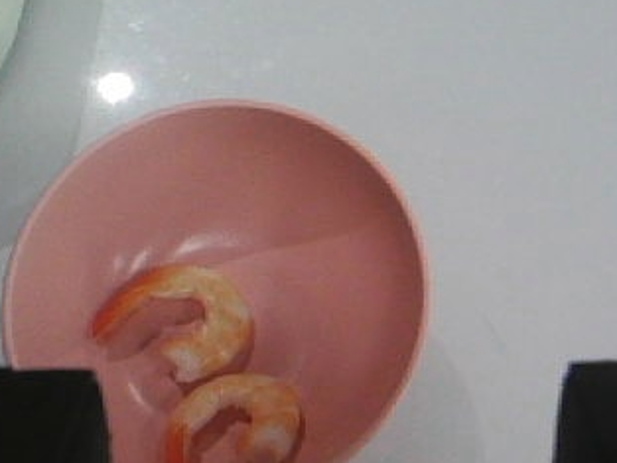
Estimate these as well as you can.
Say which is nearer to the lens: pixel (174,367) or pixel (180,97). Answer: pixel (174,367)
How far is pixel (202,272) from me, looking through this camera? [inches] Answer: 14.2
Distance of pixel (227,201) from camera < 7 inches? Answer: No
